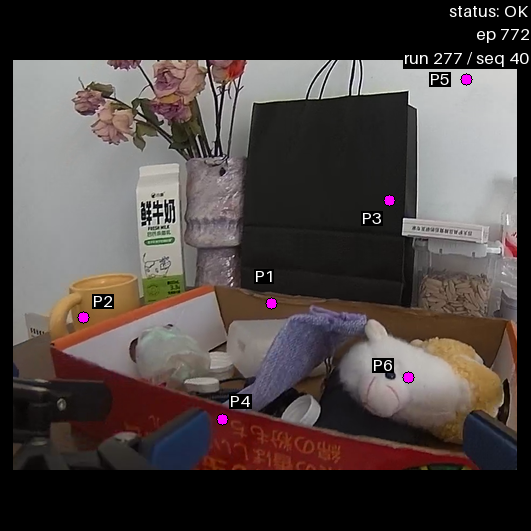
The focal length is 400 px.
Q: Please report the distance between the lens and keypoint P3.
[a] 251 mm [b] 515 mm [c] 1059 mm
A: b
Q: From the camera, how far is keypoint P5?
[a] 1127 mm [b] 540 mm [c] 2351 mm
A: b
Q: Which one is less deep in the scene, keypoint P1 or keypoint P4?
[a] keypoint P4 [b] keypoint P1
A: a
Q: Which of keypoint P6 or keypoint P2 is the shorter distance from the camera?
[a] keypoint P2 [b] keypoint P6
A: b
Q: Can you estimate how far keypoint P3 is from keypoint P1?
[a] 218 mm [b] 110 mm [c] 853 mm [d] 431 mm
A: a
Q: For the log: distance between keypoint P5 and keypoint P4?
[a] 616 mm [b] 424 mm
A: a
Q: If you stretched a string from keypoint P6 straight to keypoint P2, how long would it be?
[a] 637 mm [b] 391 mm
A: b
